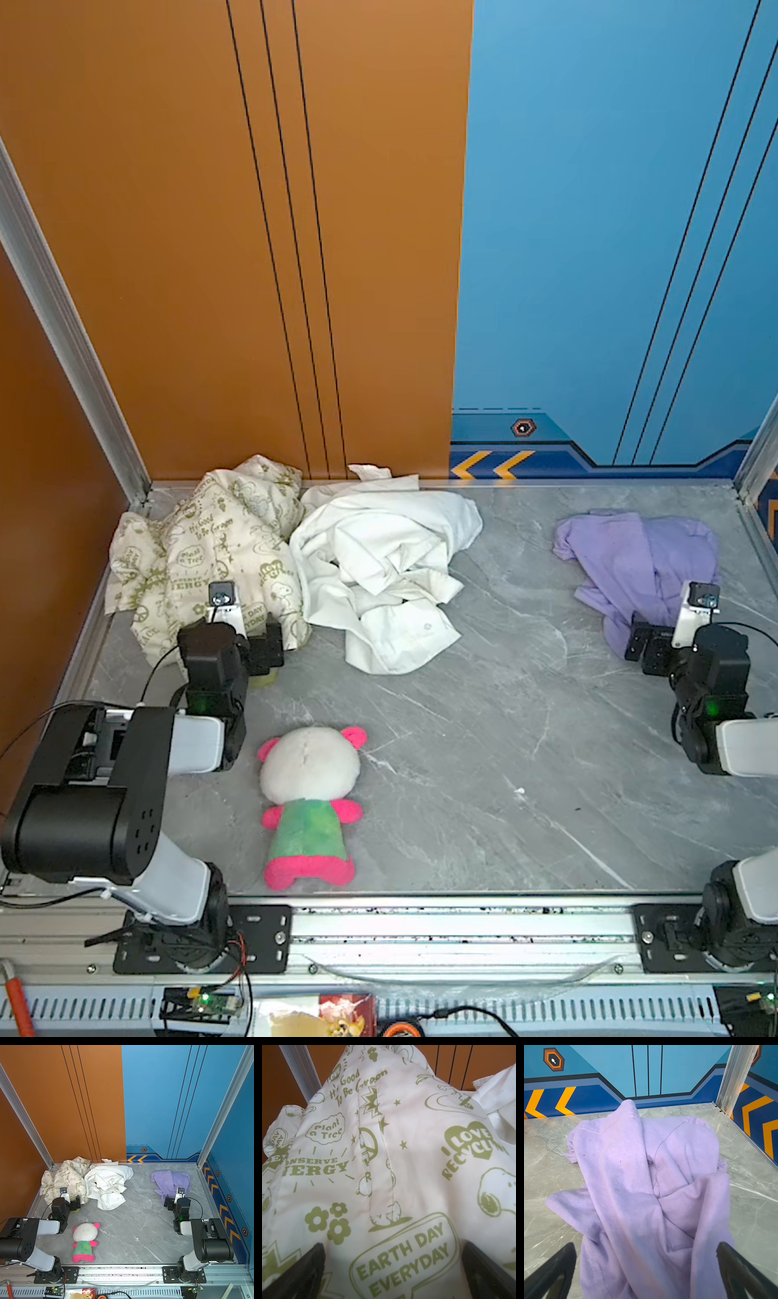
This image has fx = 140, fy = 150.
what is distance of the cream printed cloth at <394, 1167> to the camera
[cm] No need to be exact. Use a full sentence.
Seen from the camera, the cream printed cloth at <394, 1167> lies at a depth of 11 centimeters.
nearer the camera? the spot at pixel <279, 1100> or the spot at pixel <338, 1234>
Use a full sentence.
Out of the spot at pixel <279, 1100> and the spot at pixel <338, 1234>, closest to the camera is the spot at pixel <338, 1234>.
Which object has the greater depth, the spot at pixel <311, 1145> or the spot at pixel <456, 1092>? Use a full sentence.
Looking at the spot at pixel <311, 1145> and the spot at pixel <456, 1092>, the one further back is the spot at pixel <311, 1145>.
Work out how far the spot at pixel <482, 1177> is from the camera's viewpoint. [cm] No need to be exact. Use a full sentence.
Measured from the camera, the spot at pixel <482, 1177> is 8 centimeters away.
Which of the spot at pixel <358, 1149> and the spot at pixel <396, 1233> is at the greater distance from the camera? Use a full sentence.
As for the spot at pixel <358, 1149> and the spot at pixel <396, 1233>, the farther away is the spot at pixel <358, 1149>.
Please estimate how far the cream printed cloth at <394, 1167> lies from the spot at pixel <358, 1149>. [cm] No need to be exact. Use a full sentence.
The cream printed cloth at <394, 1167> and the spot at pixel <358, 1149> are 5 centimeters apart.
